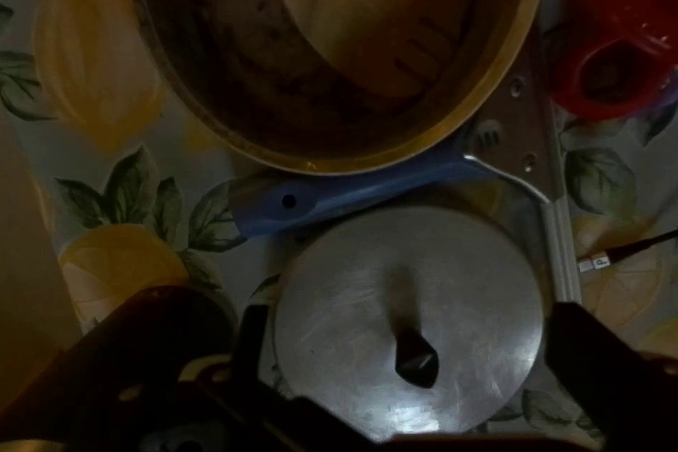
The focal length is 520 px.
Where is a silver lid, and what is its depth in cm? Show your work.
Location: (348, 303)
Edge pixels: (294, 258), (527, 374)
Size in pixels = √((527 - 294)² + (374 - 258)²) = 260 px
Real size ≈ 14.9 cm
Distance = focal length · real size / size in pixels = 520 · 14.9 / 260 = 29.8 cm
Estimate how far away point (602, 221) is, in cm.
28.6
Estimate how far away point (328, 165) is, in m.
0.227
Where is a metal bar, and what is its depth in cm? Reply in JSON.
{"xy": [563, 246], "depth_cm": 28.5}
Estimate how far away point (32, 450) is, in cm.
15.7
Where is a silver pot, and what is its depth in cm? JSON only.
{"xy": [312, 166], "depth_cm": 22.7}
